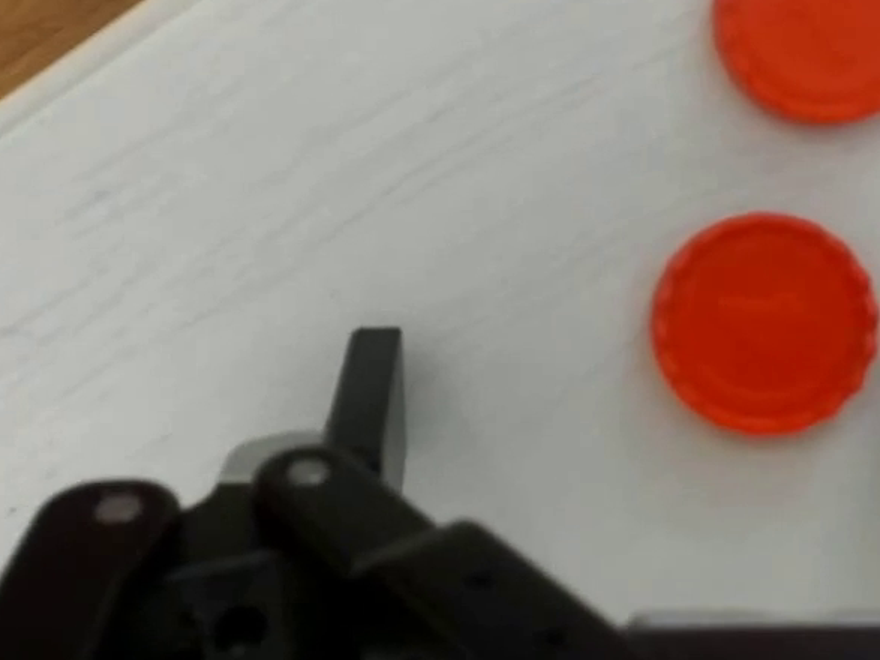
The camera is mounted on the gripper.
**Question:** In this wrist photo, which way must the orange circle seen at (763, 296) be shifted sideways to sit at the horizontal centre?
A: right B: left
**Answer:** B

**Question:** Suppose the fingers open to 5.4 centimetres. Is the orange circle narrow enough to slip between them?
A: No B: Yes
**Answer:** B

